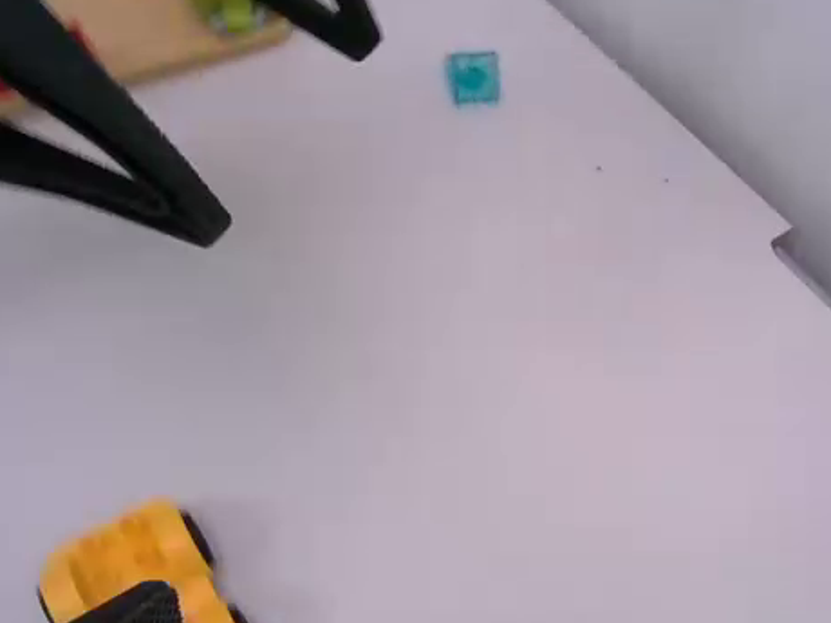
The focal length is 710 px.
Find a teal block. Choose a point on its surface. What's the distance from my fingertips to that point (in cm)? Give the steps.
Where the fingertips would meet: at (524, 618), depth ≈ 9.5 cm
Teal block: at (474, 80), depth ≈ 49.4 cm
Forward = object depth - fingertip depth = 49.4 - 9.5 = 39.9 cm
Right of the fingertips ≈ -3.2 cm
Down from the fingertips ≈ -22.9 cm
Total distance = sqrt(forward^2 + right^2 + down^2) = sqrt(39.9^2 + (-3.2)^2 + (-22.9)^2) = 46.1 cm
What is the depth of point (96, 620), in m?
0.080
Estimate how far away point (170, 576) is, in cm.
28.7
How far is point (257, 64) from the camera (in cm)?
48.3
